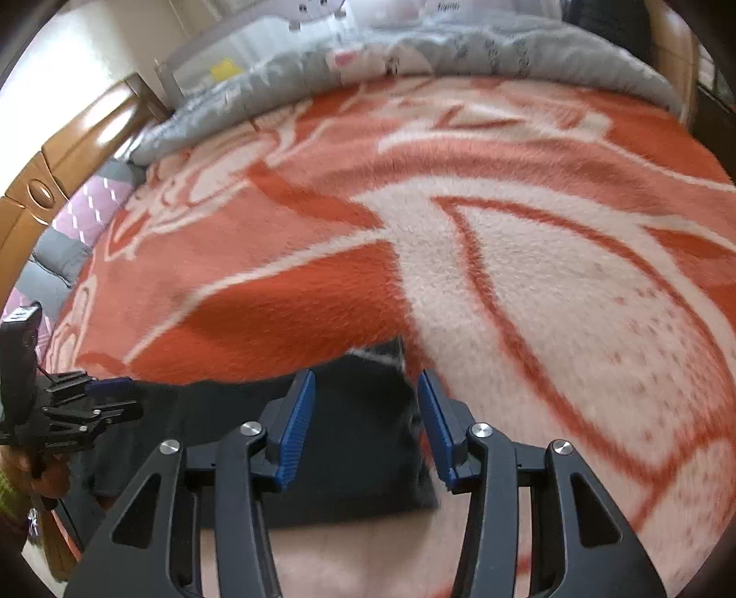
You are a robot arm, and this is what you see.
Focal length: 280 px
### Could you check if the spot at (559,142) is closer to the camera than 40 cm?
A: No
B: Yes
B

### In terms of depth, which comes first from the camera: the spot at (438,414) or the spot at (198,468)?
A: the spot at (438,414)
B: the spot at (198,468)
B

### Estimate, in the real 3D scene, the distance from the spot at (152,233) to the spot at (559,142).
A: 32.0 cm
B: 69.6 cm
C: 330.1 cm
D: 151.6 cm
B

### please estimate depth for the spot at (194,217)
A: 27.3 cm
B: 18.7 cm
C: 39.7 cm
D: 12.9 cm
C

### how far away is the spot at (162,159) from the spot at (307,155)
A: 78.1 cm
B: 50.1 cm
C: 121.8 cm
A

### Give me the depth of the spot at (152,233).
A: 69.9 cm
B: 44.0 cm
C: 111.1 cm
B

